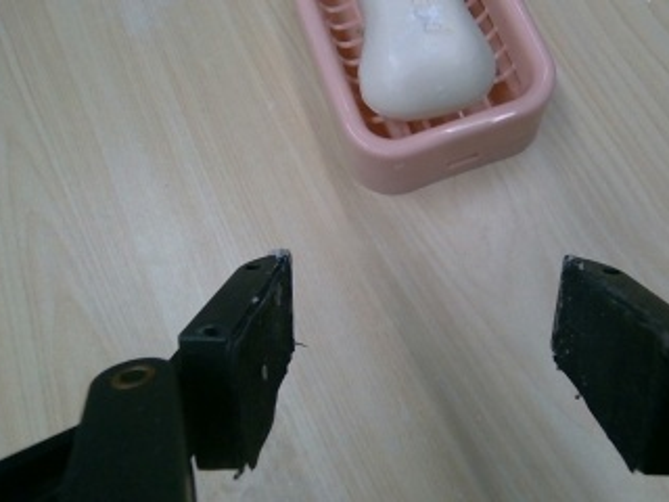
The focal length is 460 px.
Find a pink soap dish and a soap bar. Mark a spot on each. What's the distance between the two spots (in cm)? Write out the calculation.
Pink soap dish: pixel (404, 153), depth ≈ 16.3 cm
Soap bar: pixel (427, 57), depth ≈ 15.6 cm
Difference across the image ≈ 3.2 cm
Depth difference = 16.3 − 15.6 = 0.7 cm
Straight-line distance = √(difference across the image² + depth difference²) = √(3.2² + 0.7²) = 3.3 cm
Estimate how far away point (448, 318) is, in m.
0.181
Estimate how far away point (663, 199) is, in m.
0.187
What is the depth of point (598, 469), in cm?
16.5
